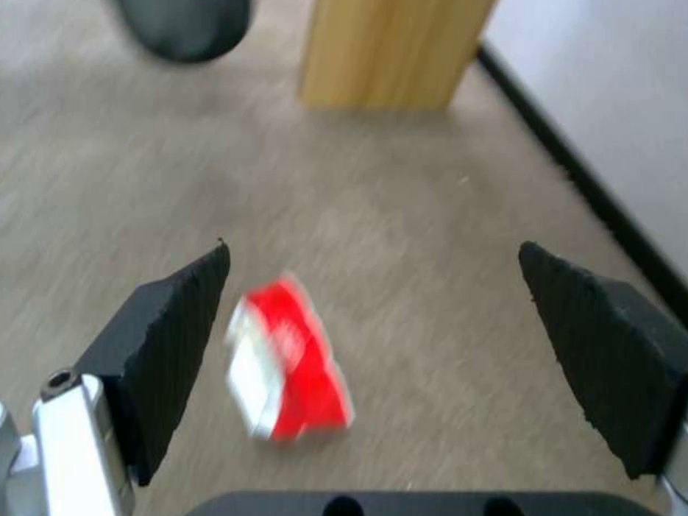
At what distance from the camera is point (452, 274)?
536mm

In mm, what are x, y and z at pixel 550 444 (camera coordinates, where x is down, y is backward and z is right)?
(178, -445, 262)

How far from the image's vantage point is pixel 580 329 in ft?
0.315

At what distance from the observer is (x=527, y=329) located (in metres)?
0.531

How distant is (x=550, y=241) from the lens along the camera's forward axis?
0.659 meters

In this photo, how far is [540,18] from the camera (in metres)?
0.886

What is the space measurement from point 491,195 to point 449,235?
0.514 ft

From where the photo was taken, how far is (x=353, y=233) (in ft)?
1.681

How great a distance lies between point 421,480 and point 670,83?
0.777 m

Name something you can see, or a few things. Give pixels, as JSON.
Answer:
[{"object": "cup", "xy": [288, 363]}]

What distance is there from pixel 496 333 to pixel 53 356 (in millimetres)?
518

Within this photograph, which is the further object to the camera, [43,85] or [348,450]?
[43,85]

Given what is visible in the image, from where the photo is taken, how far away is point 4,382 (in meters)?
0.305

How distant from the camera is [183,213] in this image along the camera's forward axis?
445mm

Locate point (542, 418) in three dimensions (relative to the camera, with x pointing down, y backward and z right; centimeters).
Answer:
(15.8, -46.1, 26.1)

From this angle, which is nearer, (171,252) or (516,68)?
(171,252)

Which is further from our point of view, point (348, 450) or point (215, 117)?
point (215, 117)

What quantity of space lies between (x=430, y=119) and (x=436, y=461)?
523mm
